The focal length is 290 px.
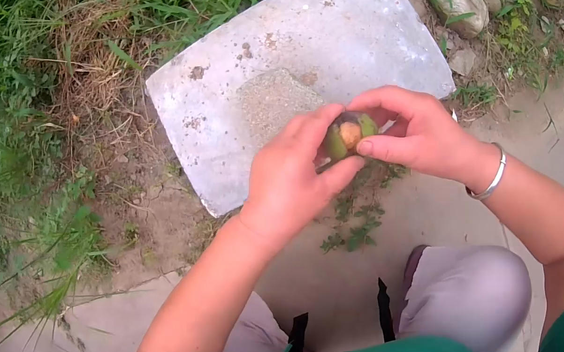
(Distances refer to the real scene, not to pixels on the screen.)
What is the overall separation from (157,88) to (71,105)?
473 millimetres

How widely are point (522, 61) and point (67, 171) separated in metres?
1.254

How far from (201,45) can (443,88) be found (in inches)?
14.35

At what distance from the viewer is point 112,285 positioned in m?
0.728

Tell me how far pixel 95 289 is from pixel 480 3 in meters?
1.320

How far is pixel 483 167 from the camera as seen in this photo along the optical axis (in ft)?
0.672

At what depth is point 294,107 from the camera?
33.5cm

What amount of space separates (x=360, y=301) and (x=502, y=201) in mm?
479

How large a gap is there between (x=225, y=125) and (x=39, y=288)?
1204 millimetres

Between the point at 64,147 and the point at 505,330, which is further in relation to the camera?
the point at 64,147

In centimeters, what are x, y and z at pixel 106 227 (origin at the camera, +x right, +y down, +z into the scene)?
(-48.7, 15.1, 69.0)

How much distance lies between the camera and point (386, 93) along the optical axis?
22.2 cm

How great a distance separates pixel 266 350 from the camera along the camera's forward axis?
1.262 feet

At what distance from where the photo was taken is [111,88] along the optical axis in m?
0.620

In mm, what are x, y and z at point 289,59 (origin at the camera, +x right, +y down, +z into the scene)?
(10, -161, 378)

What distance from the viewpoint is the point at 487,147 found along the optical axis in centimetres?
20.4

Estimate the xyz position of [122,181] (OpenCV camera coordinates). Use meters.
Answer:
(-0.420, 0.019, 0.678)

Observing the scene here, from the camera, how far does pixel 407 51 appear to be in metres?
0.350

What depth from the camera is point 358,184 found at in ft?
1.877
